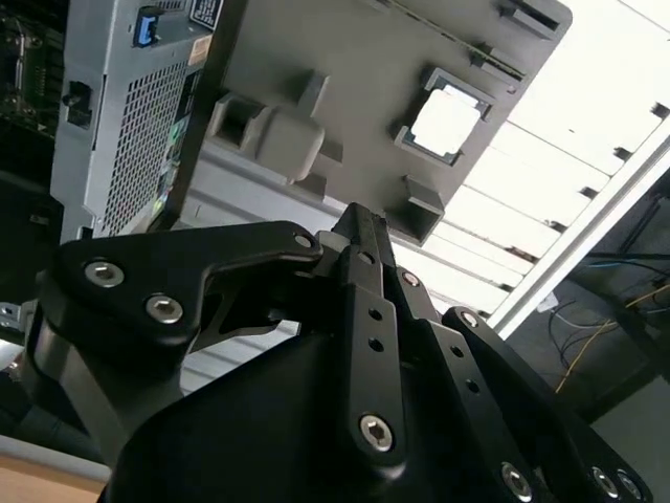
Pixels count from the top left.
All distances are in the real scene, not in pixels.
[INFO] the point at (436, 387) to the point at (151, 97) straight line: 8.8in
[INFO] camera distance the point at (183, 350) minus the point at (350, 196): -11.9in
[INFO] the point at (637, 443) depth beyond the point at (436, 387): 58.2in
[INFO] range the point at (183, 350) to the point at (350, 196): 12.3in
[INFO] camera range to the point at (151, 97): 9.2in
